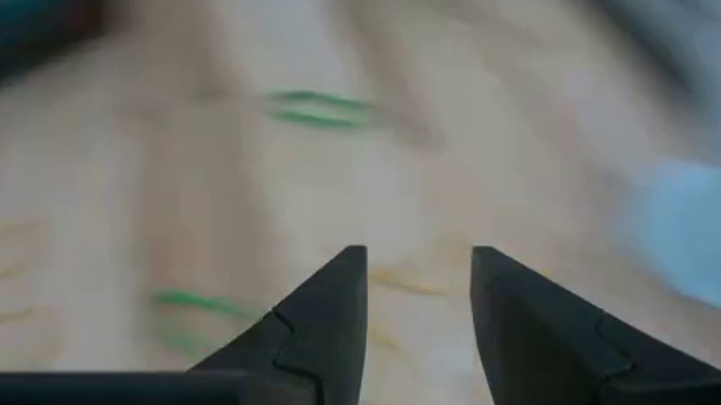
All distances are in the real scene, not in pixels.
**distance from point <432, 187> to point <628, 281>? No need to be exact.**
A string stretched from point <432, 187> to point <628, 281> would measure 13 cm.

**What is the Euclidean distance between point <138, 117> and point <529, 364>? No need to be exact.**
The straight-line distance between point <138, 117> and point <529, 364> is 36 cm.

**How far does the camera sit from point <421, 364>? No need to be exact.**
Along the camera's viewing axis, point <421, 364> is 28 cm out.

**closer one? point <628, 281> / point <138, 117>**
Comparing how far point <628, 281> and point <138, 117> are from the camera, the nearer is point <628, 281>.

**quick check: point <529, 364> or point <276, 199> closer to cam?**
Measured from the camera, the closer of point <529, 364> and point <276, 199> is point <529, 364>.

